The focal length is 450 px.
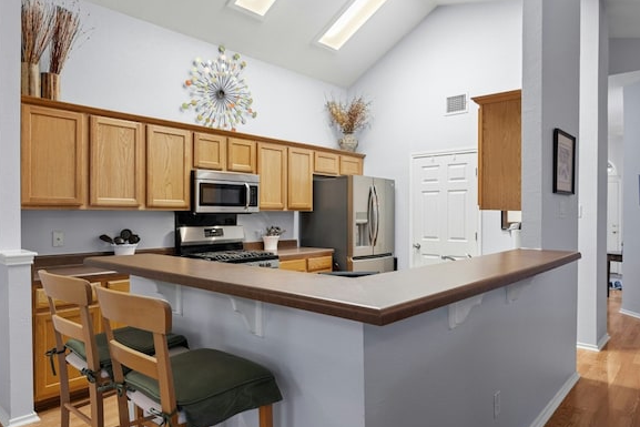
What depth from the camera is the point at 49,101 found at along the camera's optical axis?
306cm

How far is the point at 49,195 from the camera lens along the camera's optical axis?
310 centimetres

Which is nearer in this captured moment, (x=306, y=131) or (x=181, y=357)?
(x=181, y=357)

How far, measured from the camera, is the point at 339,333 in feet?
4.38

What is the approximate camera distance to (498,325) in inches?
80.0

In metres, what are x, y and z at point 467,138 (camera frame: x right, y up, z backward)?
(1.67, 0.85, -5.09)

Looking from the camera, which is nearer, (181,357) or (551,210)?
(181,357)

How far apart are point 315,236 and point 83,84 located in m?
2.82

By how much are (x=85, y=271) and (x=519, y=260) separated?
2818 millimetres

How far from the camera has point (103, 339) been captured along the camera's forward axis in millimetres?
1875

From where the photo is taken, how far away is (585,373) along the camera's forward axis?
3491 millimetres

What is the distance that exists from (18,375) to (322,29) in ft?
13.6

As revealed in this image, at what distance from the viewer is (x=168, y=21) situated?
4.09 m

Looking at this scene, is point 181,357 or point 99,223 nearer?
point 181,357

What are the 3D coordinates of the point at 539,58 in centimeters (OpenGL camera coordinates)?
(135, 95, -277)

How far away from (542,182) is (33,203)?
330 centimetres

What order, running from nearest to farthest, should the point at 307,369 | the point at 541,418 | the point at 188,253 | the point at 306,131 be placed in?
the point at 307,369, the point at 541,418, the point at 188,253, the point at 306,131

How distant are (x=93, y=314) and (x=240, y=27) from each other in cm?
298

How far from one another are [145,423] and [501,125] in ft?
9.67

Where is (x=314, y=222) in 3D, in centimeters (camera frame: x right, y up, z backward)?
(-6, -10, -532)

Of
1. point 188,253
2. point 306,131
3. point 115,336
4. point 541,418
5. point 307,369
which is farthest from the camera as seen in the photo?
point 306,131

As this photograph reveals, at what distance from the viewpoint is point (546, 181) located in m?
2.83

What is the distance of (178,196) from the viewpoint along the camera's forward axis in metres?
3.87
